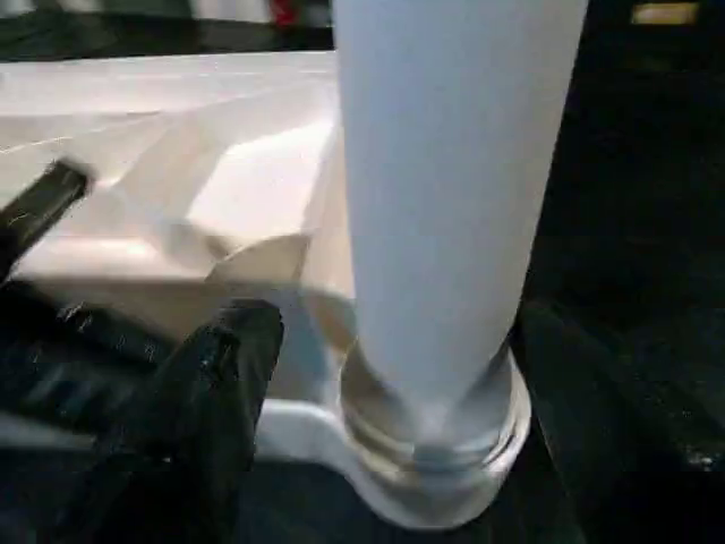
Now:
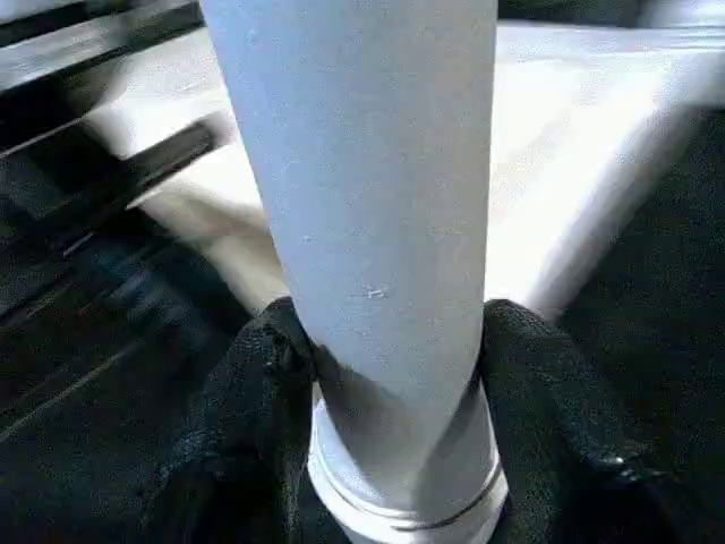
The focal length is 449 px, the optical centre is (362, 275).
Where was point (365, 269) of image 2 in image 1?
moved
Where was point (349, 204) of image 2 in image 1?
moved
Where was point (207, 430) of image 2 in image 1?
on the gripper
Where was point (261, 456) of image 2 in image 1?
on the gripper
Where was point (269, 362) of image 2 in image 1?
on the gripper
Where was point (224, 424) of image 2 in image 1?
on the gripper
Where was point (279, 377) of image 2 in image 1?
on the gripper
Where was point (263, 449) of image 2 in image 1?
on the gripper
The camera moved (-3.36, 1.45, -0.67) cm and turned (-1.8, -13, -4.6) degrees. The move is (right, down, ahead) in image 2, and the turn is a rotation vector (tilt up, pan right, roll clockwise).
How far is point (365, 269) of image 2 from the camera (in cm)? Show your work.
Match in image 1: it moved, so can't triangulate
Estimated depth ≈ 7.0 cm
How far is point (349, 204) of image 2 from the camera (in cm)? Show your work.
Match in image 1: it moved, so can't triangulate
Estimated depth ≈ 6.4 cm
